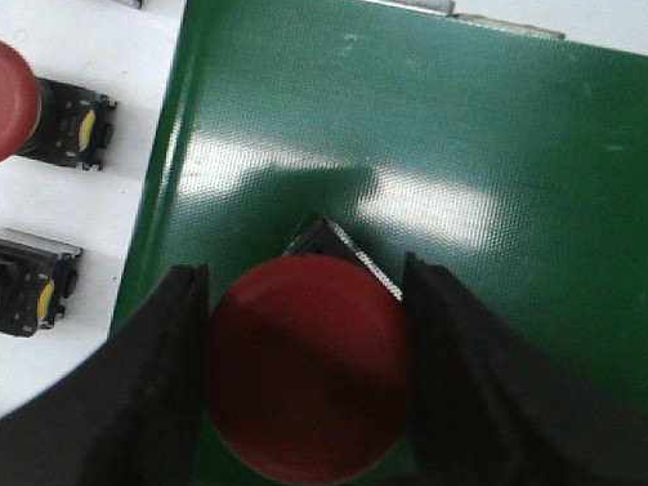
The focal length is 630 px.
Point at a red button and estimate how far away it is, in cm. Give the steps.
Position in the image: (309, 366)
Endpoints: (206, 370), (414, 370)
Apparent size = 414 - 206 = 208 px
True size ≈ 3.7 cm
Distance from the camera = focal length · true size / apparent size = 630 · 3.7 / 208 = 11.2 cm
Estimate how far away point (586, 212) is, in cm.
17.8
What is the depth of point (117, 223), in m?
0.252
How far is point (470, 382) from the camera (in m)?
0.088
